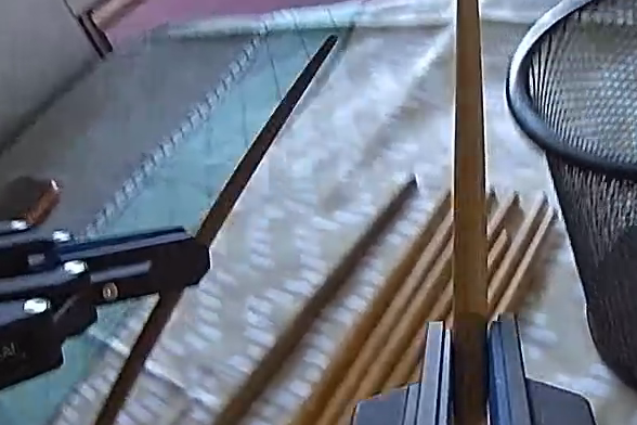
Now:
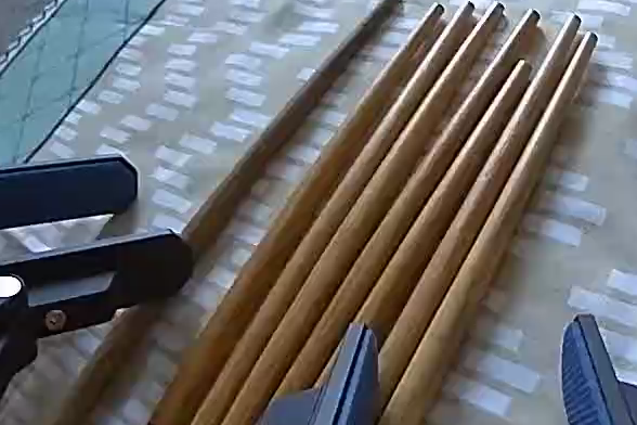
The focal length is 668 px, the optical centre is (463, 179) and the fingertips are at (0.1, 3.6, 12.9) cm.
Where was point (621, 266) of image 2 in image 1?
[566, 371]
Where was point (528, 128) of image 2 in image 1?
[508, 279]
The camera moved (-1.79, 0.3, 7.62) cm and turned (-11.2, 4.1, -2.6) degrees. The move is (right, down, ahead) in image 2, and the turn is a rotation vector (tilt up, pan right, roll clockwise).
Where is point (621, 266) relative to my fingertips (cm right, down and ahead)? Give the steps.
In image 1: (566, 371)
Lens distortion: small
Without the rotation = (566, 371) rotated by (11.2, -4.1, 2.6) degrees = (509, 238)
Disparity in x = 509 − 621 = -112 px
Pixels from centre = 509 − 463 = 46 px
Depth = (focal length × move right − pixels from centre × move ahead) / disparity = (668 × (-1.79) − 46 × 7.62) / (-112) = (-1195.72 − 350.52) / (-112) = -1546.24 / (-112) = 13.8 cm
Right of the camera = (x − centre x) × depth / focal length = (621 − 463) × 13.8 / 668 = 3.3 cm
Down from the camera = (y − centre y) × depth / focal length = (266 − 179) × 13.8 / 668 = 1.8 cm
From the fingertips = (right, down, depth) − fingertips = (3.3, 1.8, 13.8) − (0.1, 3.6, 12.9) = (3.2, -1.8, 0.9) cm
Would the fingertips close on that exact spot? maybe
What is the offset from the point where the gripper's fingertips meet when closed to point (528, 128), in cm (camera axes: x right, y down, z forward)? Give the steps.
In image 1: (508, 279)
Lens distortion: small
Without the rotation = (508, 279) rotated by (11.2, -4.1, 2.6) degrees = (458, 148)
Disparity in x = 458 − 528 = -70 px
Pixels from centre = 458 − 463 = -5 px
Depth = (focal length × move right − pixels from centre × move ahead) / disparity = (668 × (-1.79) − (-5) × 7.62) / (-70) = (-1195.72 − (-38.1)) / (-70) = -1157.62 / (-70) = 16.5 cm
Right of the camera = (x − centre x) × depth / focal length = (528 − 463) × 16.5 / 668 = 1.6 cm
Down from the camera = (y − centre y) × depth / focal length = (128 − 179) × 16.5 / 668 = -1.3 cm
From the fingertips = (right, down, depth) − fingertips = (1.6, -1.3, 16.5) − (0.1, 3.6, 12.9) = (1.5, -4.9, 3.6) cm
Would the fingertips close on that exact spot? no
